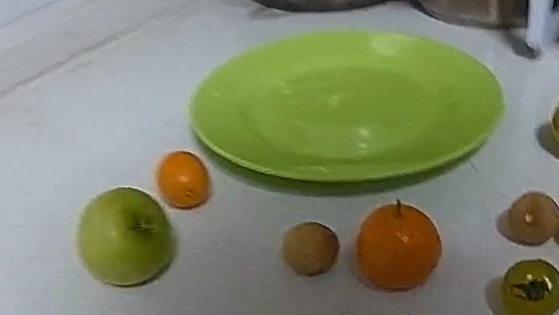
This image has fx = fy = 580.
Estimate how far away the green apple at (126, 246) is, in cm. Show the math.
True size: about 5.0 cm
Opposite edges: (126, 187), (126, 286)
Size in the image = 286 - 187 = 99 px
Distance = focal length * true size / size in the image = 580 * 5.0 / 99 = 29.3 cm
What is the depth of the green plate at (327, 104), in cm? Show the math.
True size: about 21.9 cm
Opposite edges: (191, 106), (503, 106)
Size in the image = 503 - 191 = 312 px
Distance = focal length * true size / size in the image = 580 * 21.9 / 312 = 40.7 cm
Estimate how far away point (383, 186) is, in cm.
35.2
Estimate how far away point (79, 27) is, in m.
0.546
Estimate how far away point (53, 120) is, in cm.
45.0
